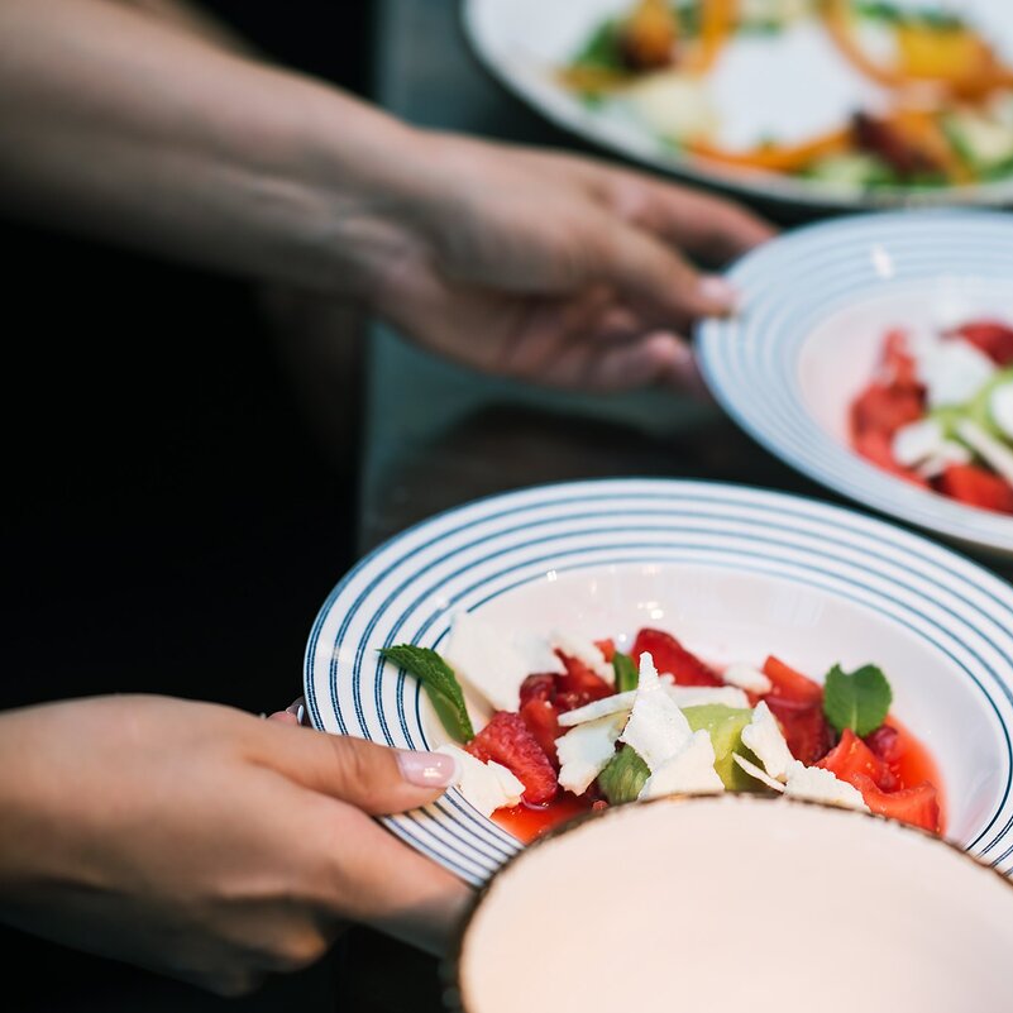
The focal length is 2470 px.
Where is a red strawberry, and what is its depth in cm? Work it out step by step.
Location: (516, 755)
Opposite edges: (488, 724), (553, 797)
Span in pixels = √((553 − 488)² + (797 − 724)²) = 98 px
Physical span ≈ 2.9 cm
Depth = focal length × physical span ÷ span in pixels = 2470 × 2.9 ÷ 98 = 73.1 cm
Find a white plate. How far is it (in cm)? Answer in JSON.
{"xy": [749, 613], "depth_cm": 82.5}
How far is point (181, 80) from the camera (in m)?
0.965
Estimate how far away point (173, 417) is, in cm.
121.7
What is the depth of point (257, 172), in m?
0.982
